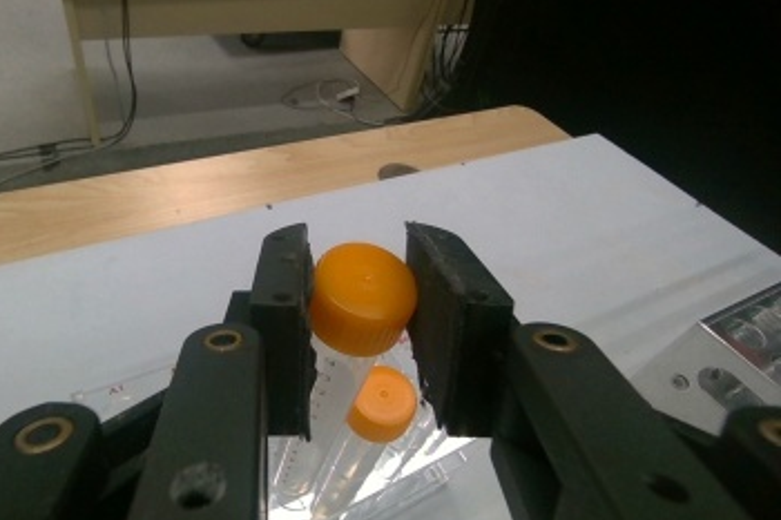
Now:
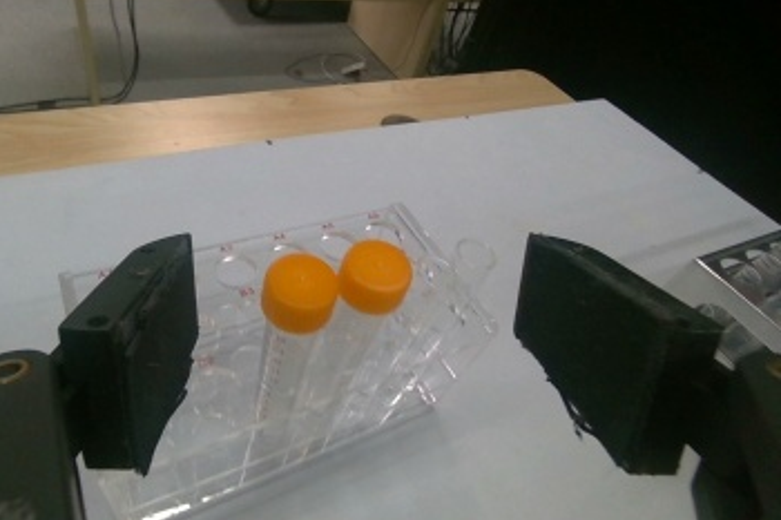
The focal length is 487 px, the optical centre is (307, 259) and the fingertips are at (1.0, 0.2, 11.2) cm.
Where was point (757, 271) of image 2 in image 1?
[761, 331]
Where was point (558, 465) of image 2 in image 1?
out of view
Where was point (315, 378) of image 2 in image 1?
[324, 481]
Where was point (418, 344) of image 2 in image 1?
[425, 440]
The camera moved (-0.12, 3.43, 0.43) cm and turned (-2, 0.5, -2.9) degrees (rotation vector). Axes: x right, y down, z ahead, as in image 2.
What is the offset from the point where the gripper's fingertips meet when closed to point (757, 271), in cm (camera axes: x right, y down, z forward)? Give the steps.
Match in image 1: (761, 331)
Lens distortion: small
Without the rotation = (761, 331) rotated by (2, -0.5, 2.9) degrees = (747, 336)
Shift in y = 336 - 271 = 65 px
Pixels from centre = 336 - 259 = 77 px
Depth = (focal length × move down - pixels from centre × move ahead) / shift = (487 × 3.43 - 77 × 0.43) / 65 = (1670.41 - 33.11) / 65 = 1637.3 / 65 = 25.2 cm
Right of the camera ≈ 23.6 cm
Down from the camera ≈ 0.6 cm
Offset = (right, down, depth) - fingertips = (23.6, 0.6, 25.2) - (1.0, 0.2, 11.2) = (22.6, 0.4, 14.0) cm
Between the fingers? no
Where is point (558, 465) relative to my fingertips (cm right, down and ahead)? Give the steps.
Match in image 1: out of view, so can't triangulate
Estimated depth ≈ 23.9 cm
Right of the camera ≈ 12.5 cm
Down from the camera ≈ 10.2 cm
Offset = (right, down, depth) - fingertips = (12.5, 10.2, 23.9) - (1.0, 0.2, 11.2) = (11.5, 10.0, 12.7) cm
Between the fingers? no
